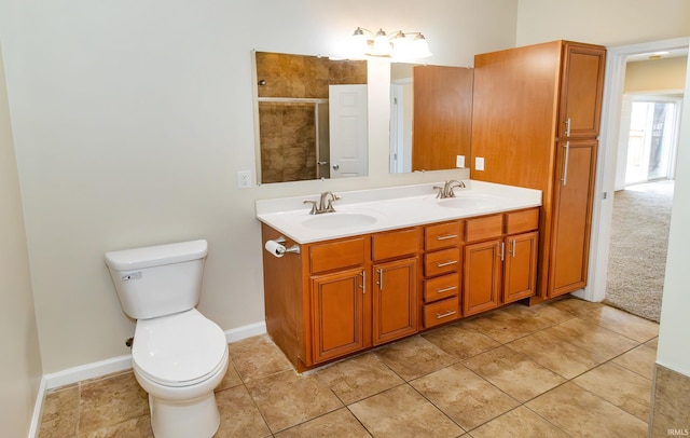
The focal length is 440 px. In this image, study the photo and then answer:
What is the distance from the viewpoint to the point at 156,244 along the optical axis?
256 centimetres

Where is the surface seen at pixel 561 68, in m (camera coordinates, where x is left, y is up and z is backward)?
(-1.45, 1.01, -2.97)

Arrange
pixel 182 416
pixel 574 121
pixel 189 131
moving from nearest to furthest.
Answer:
pixel 182 416, pixel 189 131, pixel 574 121

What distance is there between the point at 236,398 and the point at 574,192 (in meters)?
2.70

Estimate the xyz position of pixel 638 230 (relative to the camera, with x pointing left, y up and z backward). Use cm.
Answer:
(-385, -15, -582)

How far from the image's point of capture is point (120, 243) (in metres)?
2.46

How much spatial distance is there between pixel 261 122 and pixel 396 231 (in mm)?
1071

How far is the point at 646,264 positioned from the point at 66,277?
16.0ft

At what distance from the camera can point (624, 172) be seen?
368 inches

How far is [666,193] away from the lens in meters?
8.80

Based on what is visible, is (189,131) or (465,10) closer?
(189,131)

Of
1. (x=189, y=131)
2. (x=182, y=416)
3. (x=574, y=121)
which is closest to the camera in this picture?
(x=182, y=416)

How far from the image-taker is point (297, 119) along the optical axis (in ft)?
9.37

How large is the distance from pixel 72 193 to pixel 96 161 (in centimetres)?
21

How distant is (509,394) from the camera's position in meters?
2.35

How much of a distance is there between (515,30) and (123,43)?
3.06 metres

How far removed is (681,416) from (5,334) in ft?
8.05

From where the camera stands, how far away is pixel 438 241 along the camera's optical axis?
280 cm

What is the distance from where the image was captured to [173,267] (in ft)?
7.79

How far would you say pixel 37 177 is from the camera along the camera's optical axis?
2.22 metres

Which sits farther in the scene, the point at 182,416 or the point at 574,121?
the point at 574,121

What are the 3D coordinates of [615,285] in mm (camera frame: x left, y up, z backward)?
(-2333, -573, -3832)

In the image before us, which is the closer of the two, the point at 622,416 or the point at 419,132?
the point at 622,416
